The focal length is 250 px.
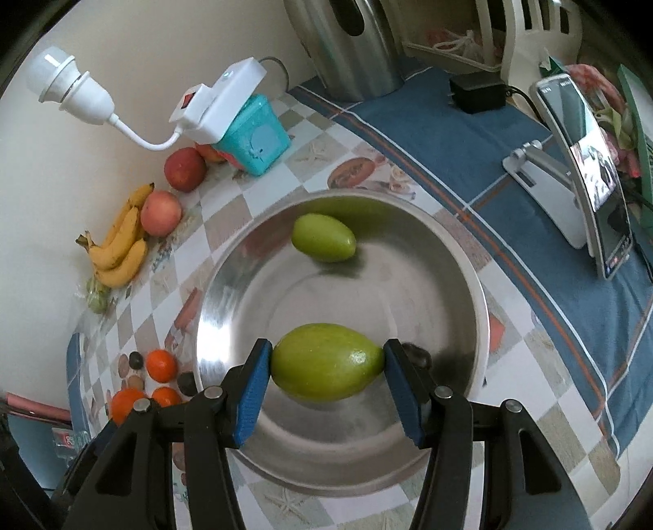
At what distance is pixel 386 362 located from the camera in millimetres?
110

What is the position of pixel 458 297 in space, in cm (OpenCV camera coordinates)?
(8.7, 1.1, 14.8)

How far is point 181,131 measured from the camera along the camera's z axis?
189 millimetres

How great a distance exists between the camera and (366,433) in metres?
0.157

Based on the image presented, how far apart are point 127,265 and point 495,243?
503 millimetres

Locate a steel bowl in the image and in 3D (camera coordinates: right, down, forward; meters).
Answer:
(457, 261), at (0.084, -0.012, 0.144)

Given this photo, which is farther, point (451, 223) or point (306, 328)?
point (451, 223)

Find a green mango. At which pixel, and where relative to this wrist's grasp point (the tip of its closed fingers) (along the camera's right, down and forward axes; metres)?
[328, 373], offset (0.000, 0.002, -0.029)

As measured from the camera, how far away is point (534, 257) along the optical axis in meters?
0.149

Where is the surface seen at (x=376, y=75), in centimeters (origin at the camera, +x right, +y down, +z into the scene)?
(7.2, -28.6, 25.7)

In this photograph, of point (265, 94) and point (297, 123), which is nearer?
point (297, 123)

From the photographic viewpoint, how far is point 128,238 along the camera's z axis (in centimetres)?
31.7

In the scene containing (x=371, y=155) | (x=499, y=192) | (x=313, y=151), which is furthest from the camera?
(x=313, y=151)

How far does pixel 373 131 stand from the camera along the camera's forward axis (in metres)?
0.253

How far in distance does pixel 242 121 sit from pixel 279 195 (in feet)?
0.324

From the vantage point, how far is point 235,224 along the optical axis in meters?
0.279

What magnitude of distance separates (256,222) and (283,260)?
0.142 feet

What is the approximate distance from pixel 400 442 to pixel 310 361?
10.2cm

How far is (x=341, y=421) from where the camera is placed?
16.7cm
